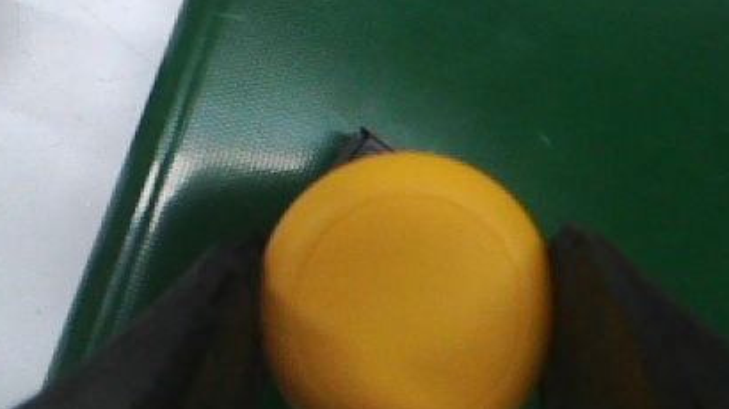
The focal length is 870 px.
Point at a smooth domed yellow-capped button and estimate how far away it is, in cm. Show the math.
Pixel: (408, 287)
Opposite edges: (262, 307), (550, 307)
Size in pixels = 550 − 262 = 288 px
True size ≈ 4.0 cm
Depth = focal length × true size ÷ size in pixels = 870 × 4.0 ÷ 288 = 12.1 cm
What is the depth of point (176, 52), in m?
0.187
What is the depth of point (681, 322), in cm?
9.5
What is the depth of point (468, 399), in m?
0.116
